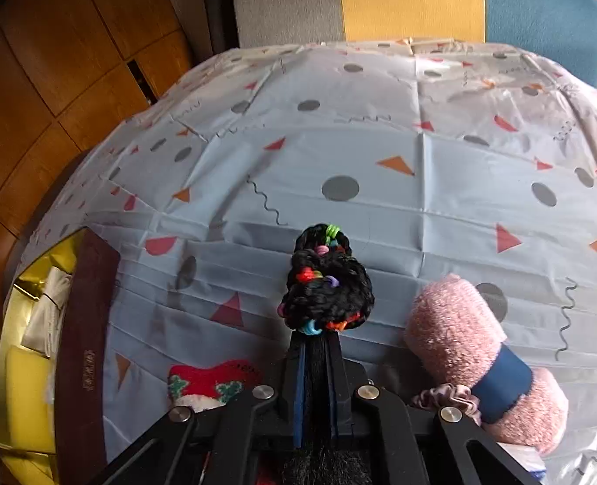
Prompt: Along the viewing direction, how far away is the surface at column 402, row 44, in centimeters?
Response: Close to 49.2 cm.

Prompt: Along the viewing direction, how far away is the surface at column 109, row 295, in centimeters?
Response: About 21.6 cm from the camera.

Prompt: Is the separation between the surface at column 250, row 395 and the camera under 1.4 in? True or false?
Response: False.

